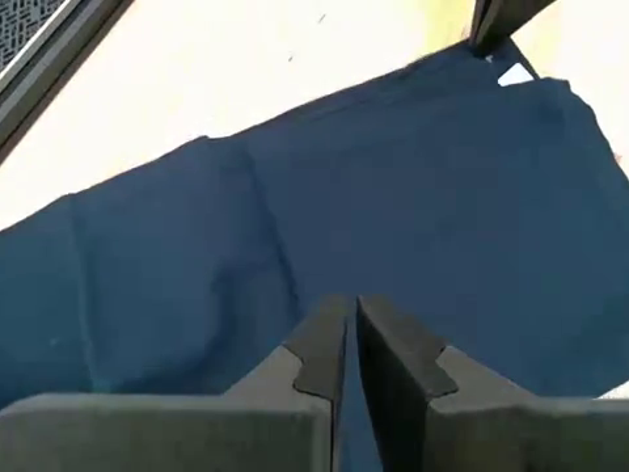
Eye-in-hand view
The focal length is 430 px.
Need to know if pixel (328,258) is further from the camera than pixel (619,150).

no

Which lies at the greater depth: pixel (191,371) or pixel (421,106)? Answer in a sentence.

Between pixel (191,371) and pixel (421,106), the greater distance from the camera belongs to pixel (421,106).

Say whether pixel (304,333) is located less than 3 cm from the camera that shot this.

no

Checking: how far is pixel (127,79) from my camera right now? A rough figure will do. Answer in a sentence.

Along the camera's viewing axis, pixel (127,79) is 29 cm out.

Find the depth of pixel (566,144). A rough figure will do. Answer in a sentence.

The z-distance from the camera to pixel (566,144) is 30 cm.

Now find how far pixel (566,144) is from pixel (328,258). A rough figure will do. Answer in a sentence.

Between pixel (328,258) and pixel (566,144), the distance is 19 cm.

